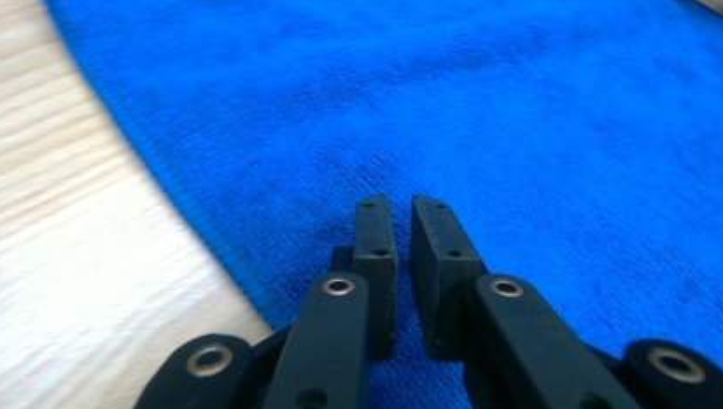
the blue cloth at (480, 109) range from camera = 0.166 meters
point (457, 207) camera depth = 0.135 meters
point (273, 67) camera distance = 0.152 meters
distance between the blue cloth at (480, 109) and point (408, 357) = 0.114 meters
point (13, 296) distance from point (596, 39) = 0.265 meters
